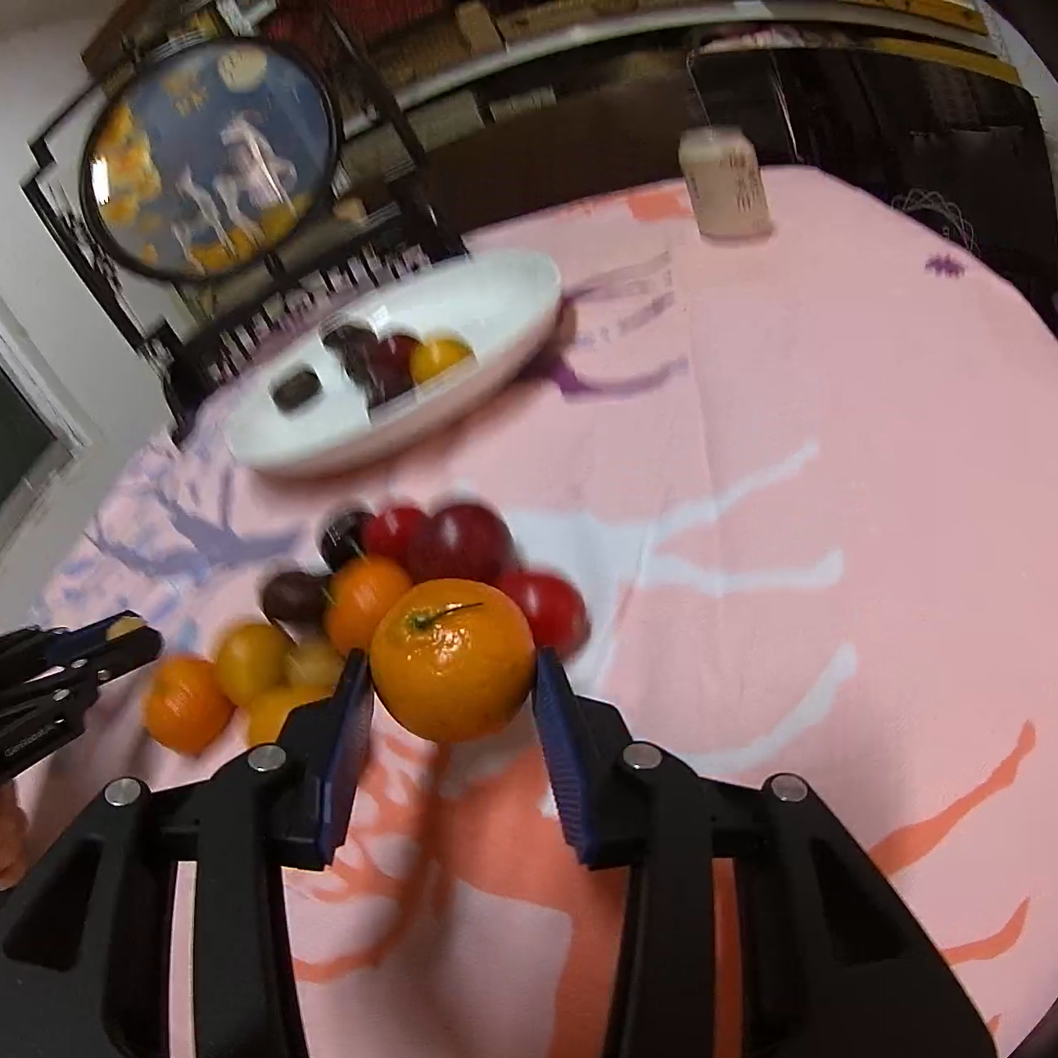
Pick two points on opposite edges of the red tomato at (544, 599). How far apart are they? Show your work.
Actual size ~ 2.8 cm
Opposite edges: (526, 571), (578, 649)
Size in pixels = sqrt((578 - 526)**2 + (649 - 571)**2) = 94 px
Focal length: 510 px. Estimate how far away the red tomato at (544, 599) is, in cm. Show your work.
Depth = focal length * actual size / size in pixels = 510 * 2.8 / 94 = 15.2 cm
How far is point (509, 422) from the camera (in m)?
0.25
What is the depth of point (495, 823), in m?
0.12
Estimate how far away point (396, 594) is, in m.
0.17
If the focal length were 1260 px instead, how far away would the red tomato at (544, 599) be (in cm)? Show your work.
Depth = focal length * actual size / size in pixels = 1260 * 2.8 / 94 = 37.5 cm
